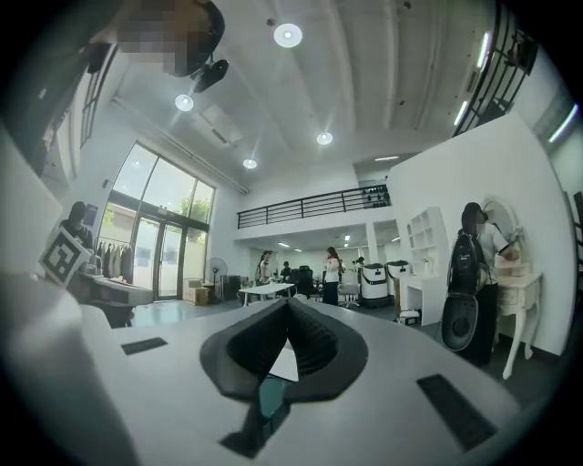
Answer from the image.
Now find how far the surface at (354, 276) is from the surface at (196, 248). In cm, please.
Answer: 524.9 cm.
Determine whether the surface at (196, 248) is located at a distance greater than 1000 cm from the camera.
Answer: No.
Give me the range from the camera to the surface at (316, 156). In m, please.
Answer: 5.261 m.
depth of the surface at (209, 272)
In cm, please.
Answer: 406.5 cm.
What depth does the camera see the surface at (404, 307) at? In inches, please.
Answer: 78.5 in.
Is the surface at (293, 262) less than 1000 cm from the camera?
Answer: Yes.
